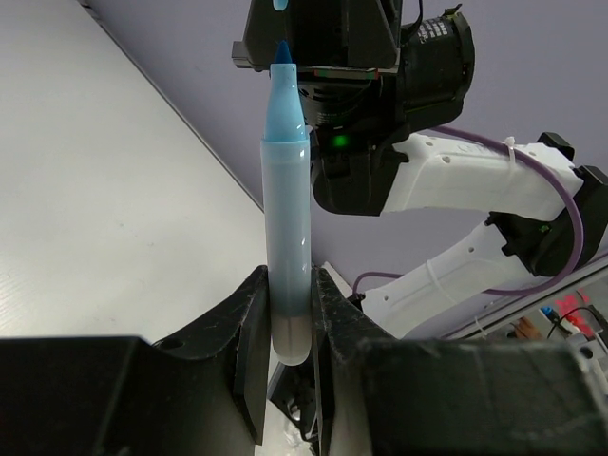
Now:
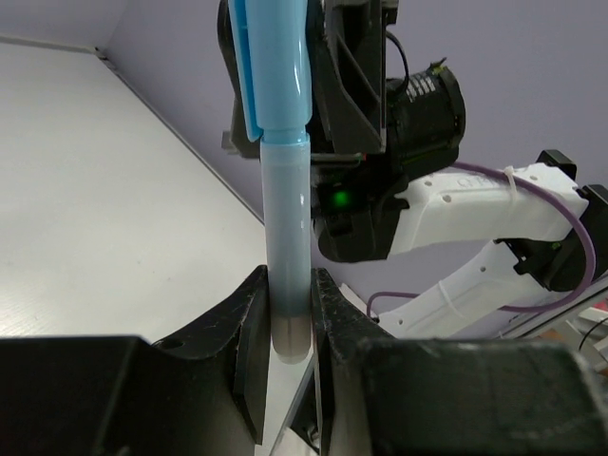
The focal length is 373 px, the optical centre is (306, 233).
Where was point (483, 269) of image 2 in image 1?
[471, 250]
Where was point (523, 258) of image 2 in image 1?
[512, 240]
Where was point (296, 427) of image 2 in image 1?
[276, 399]
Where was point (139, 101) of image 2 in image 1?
[124, 56]
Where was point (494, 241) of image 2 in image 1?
[485, 222]
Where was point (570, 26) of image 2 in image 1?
[575, 16]
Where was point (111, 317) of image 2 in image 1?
[90, 280]
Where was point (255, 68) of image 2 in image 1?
moved
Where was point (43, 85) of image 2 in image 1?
[18, 25]
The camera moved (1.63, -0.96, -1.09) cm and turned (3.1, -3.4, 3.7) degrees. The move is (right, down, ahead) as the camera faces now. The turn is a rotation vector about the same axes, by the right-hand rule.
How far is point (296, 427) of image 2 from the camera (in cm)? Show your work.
In image 1: (276, 399)
Lens distortion: small
Without the rotation = (276, 399) rotated by (-3.1, 3.4, -3.7) degrees = (309, 424)
Shift in x = 309 - 296 = 13 px
Pixels from centre = 309 - 306 = 3 px
Depth = (focal length * move right - pixels from centre * move ahead) / shift = (373 * 1.63 - 3 * (-1.09)) / 13 = (607.99 - (-3.27)) / 13 = 611.26 / 13 = 47.0 cm
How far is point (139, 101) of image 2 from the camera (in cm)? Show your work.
In image 1: (124, 56)
Lens distortion: small
Without the rotation = (124, 56) rotated by (-3.1, 3.4, -3.7) degrees = (145, 95)
Shift in x = 145 - 139 = 6 px, too small to triangulate
Estimated depth ≈ 74.9 cm
